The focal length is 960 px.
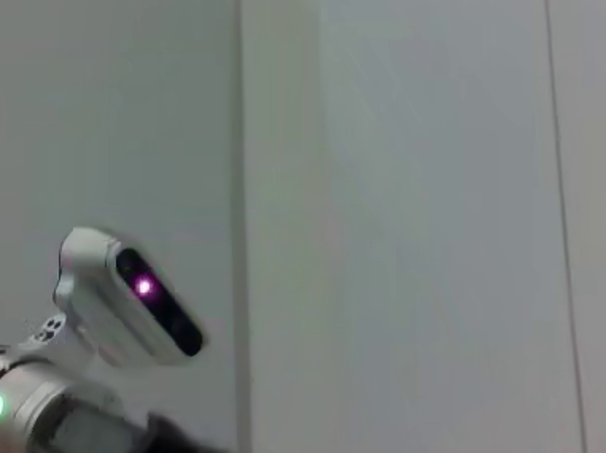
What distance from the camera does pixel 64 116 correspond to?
4.737 ft

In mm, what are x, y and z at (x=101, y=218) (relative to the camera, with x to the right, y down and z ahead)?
(-306, -12, 1444)

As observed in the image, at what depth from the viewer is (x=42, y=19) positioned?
1446mm

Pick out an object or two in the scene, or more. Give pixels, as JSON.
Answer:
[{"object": "white wall", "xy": [435, 154]}]

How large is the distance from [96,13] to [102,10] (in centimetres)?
1.1

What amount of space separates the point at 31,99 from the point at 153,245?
291 mm

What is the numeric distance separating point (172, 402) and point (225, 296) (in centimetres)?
17.5

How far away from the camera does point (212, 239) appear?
1.455 m

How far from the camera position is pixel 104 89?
1.451 m

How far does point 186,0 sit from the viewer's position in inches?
57.88

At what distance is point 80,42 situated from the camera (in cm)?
145.0

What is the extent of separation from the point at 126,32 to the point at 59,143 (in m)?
0.199

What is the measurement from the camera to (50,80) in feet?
4.737

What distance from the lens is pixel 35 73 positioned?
4.731ft

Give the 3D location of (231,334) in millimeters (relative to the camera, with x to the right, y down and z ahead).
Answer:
(-108, 163, 1443)
